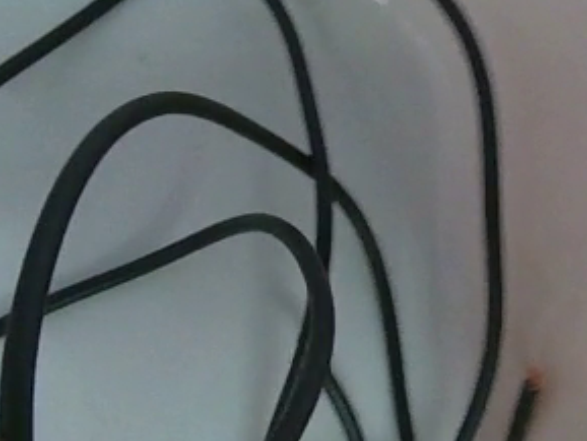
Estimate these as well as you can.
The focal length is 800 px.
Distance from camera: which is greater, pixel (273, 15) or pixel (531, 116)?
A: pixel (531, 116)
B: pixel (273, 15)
B

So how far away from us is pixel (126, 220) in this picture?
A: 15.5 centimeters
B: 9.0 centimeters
A

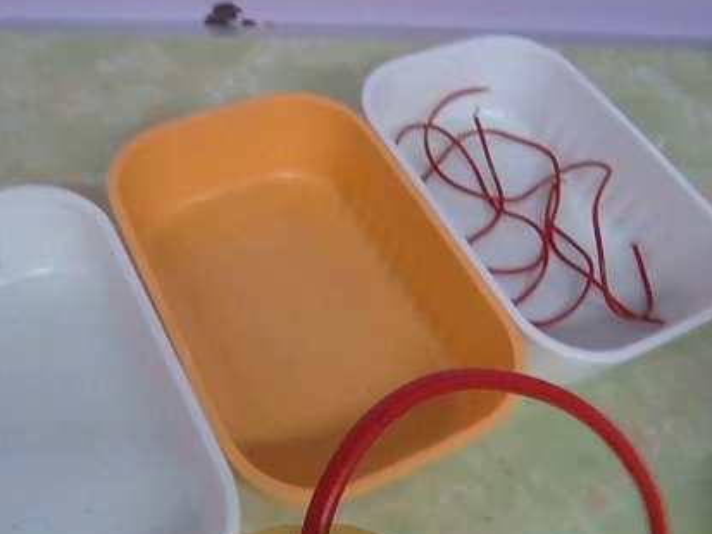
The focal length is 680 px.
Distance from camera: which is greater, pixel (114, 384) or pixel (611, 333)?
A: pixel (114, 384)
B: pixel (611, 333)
B

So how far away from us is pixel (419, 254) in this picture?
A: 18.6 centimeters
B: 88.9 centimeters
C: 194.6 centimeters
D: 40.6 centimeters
D

